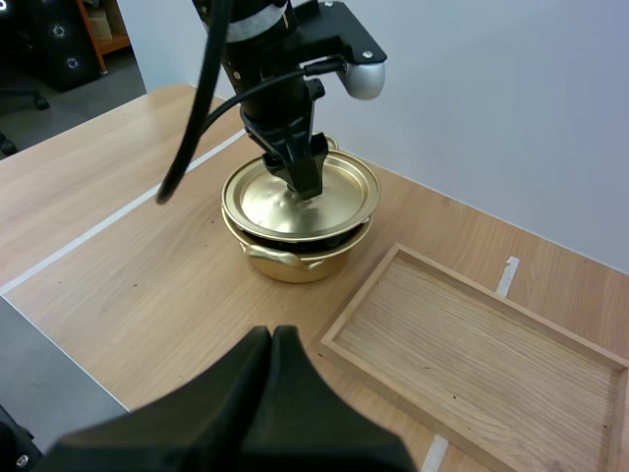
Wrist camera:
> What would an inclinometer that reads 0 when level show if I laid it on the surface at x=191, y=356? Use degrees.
Around 0°
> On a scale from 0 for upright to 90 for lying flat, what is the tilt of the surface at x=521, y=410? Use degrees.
Around 89°
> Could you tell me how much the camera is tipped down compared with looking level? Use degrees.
Around 47°
